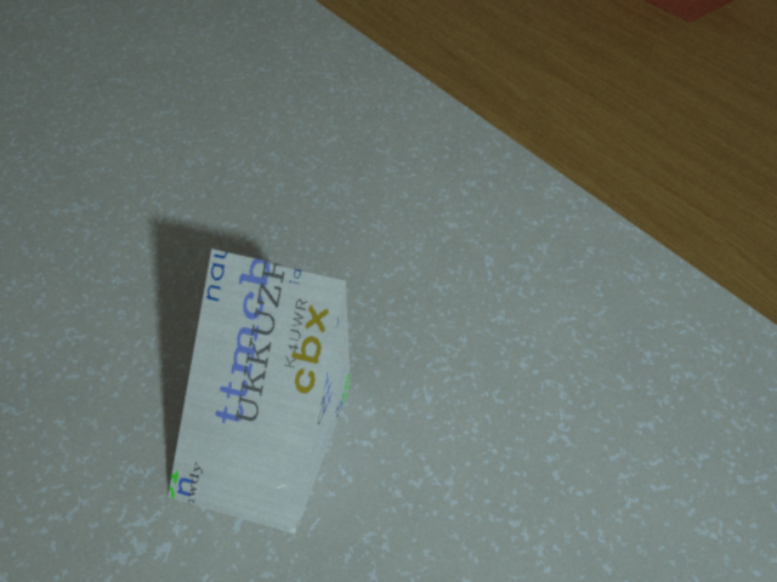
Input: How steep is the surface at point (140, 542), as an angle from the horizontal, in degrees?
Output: 0 deg
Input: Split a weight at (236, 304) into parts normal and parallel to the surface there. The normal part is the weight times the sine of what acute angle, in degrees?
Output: 44 deg
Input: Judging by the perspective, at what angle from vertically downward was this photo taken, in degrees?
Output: 40 deg
